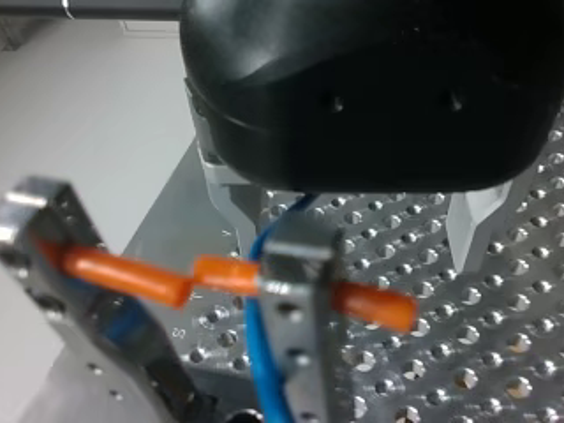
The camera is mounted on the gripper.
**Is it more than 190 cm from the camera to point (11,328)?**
no

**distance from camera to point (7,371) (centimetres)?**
Its depth is about 107.2 cm.

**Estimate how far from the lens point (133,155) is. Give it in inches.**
Around 59.7 in.

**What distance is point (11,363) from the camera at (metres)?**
Looks like 1.082 m.

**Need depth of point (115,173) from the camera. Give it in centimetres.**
It's 147.4 cm away.

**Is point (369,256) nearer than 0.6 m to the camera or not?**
yes

